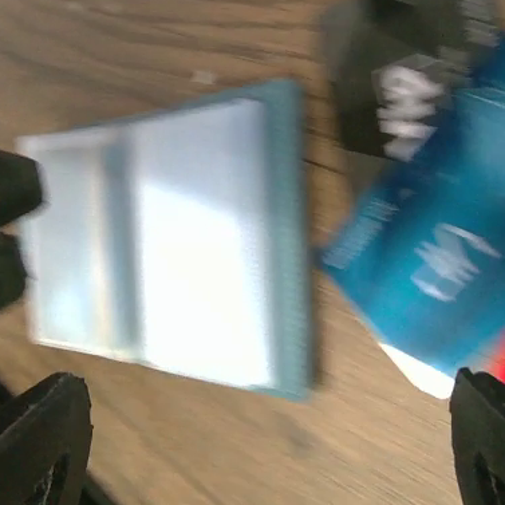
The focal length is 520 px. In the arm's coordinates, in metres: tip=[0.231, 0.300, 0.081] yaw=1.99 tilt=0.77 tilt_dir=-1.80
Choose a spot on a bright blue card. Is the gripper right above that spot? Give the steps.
Bright blue card: at (504, 202)
Going straight down, the gripper lands at: (416, 337)
Offset right in the picture ≈ 0.023 m
Offset up in the picture ≈ 0.038 m
Picture right, in the arm's axes = (cos(yaw), sin(yaw)) = (cos(1.99), sin(1.99)) = (-0.407, 0.913)
Picture up, in the arm's axes = (-sin(yaw), cos(yaw)) = (-0.913, -0.407)
Move = offset right * picture right + offset up * picture up = 0.023 * (-0.407, 0.913) + 0.038 * (-0.913, -0.407) = (-0.044, 0.006) m
Goal = tip + move = (0.231, 0.300) + (-0.044, 0.006) = (0.187, 0.306) m
Distance to move = sqrt((-0.044)^2 + 0.006^2) = 0.044 m
Lined up (within 0.02 m)? 0.044 >= 0.02, so no
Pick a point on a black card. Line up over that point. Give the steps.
Black card: at (411, 70)
Going straight down, the gripper lands at: (416, 337)
Offset right in the picture ≈ -0.001 m
Offset up in the picture ≈ 0.076 m
Picture right, in the arm's axes = (cos(yaw), sin(yaw)) = (cos(1.99), sin(1.99)) = (-0.407, 0.913)
Picture up, in the arm's axes = (-sin(yaw), cos(yaw)) = (-0.913, -0.407)
Move = offset right * picture right + offset up * picture up = -0.001 * (-0.407, 0.913) + 0.076 * (-0.913, -0.407) = (-0.069, -0.032) m
Goal = tip + move = (0.231, 0.300) + (-0.069, -0.032) = (0.162, 0.268) m
Distance to move = sqrt((-0.069)^2 + (-0.032)^2) = 0.076 m
Lined up before the move (within 0.02 m)? 0.076 >= 0.02, so no
